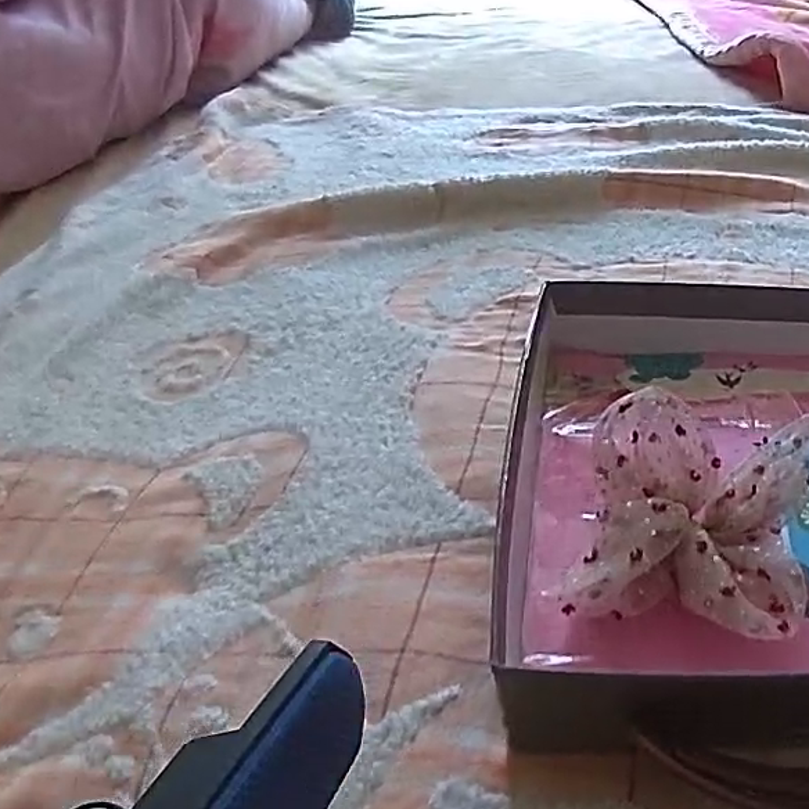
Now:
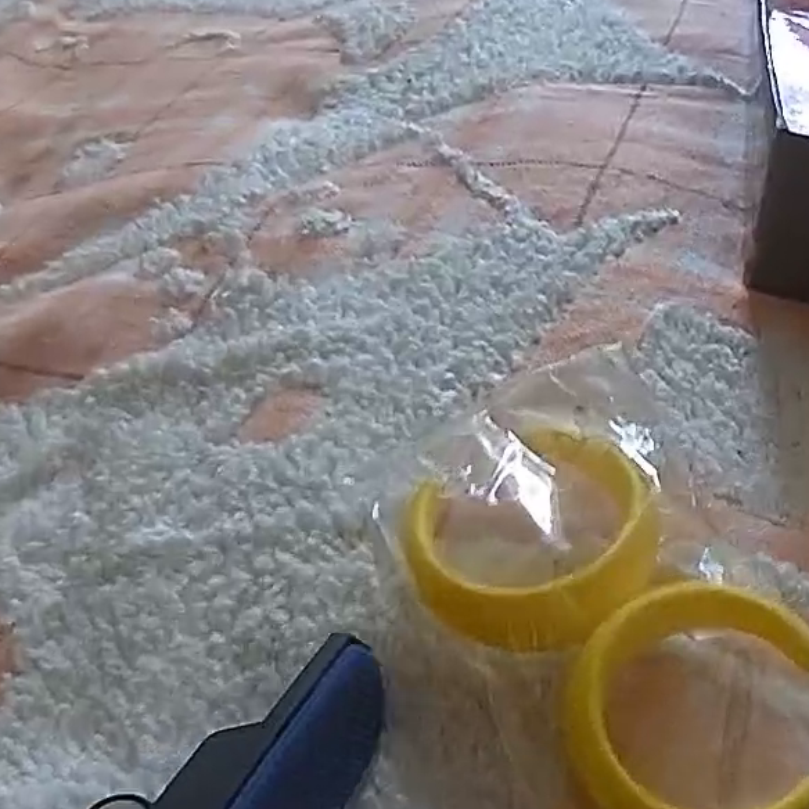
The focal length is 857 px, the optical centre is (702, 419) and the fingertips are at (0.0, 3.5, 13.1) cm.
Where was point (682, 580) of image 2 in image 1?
out of view
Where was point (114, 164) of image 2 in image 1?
[48, 641]
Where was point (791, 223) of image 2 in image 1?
[523, 719]
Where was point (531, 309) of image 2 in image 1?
[354, 796]
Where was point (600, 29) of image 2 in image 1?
[405, 483]
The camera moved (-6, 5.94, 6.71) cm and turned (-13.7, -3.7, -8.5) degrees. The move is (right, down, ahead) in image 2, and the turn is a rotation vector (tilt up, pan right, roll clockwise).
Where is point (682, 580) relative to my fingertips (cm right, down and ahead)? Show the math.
Same point in image 1: out of view, so can't triangulate
Depth ≈ 12.6 cm
Right of the camera = (x - centre x) × depth / focal length = (682 - 702) × 12.6 / 857 = -0.3 cm
Down from the camera = (y - centre y) × depth / focal length = (580 - 419) × 12.6 / 857 = 2.4 cm
From the fingertips = (right, down, depth) - fingertips = (-0.3, 2.4, 12.6) - (0.0, 3.5, 13.1) = (-0.3, -1.1, -0.5) cm
Between the fingers? maybe
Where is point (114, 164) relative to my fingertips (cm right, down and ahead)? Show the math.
Same point in image 1: (48, 641)
Lens distortion: too large to triangulate
Depth ≈ 19.3 cm
Right of the camera ≈ -16.7 cm
Down from the camera ≈ -7.2 cm
From the fingertips = (right, down, depth) - fingertips = (-16.7, -7.2, 19.3) - (0.0, 3.5, 13.1) = (-16.7, -10.7, 6.2) cm
Between the fingers? no
